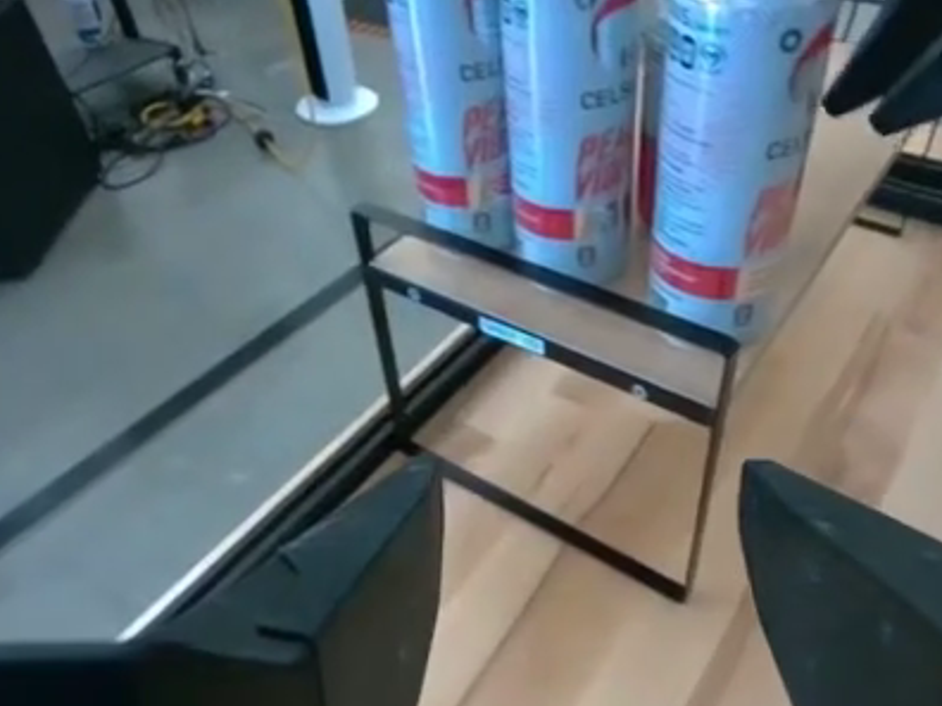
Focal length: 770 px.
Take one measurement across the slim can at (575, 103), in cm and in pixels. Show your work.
True size: about 5.3 cm
Opposite edges: (507, 103), (633, 103)
Size in the image = 633 - 507 = 126 px
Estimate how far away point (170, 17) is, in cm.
334.1
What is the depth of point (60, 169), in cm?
231.0
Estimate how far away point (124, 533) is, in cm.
147.7
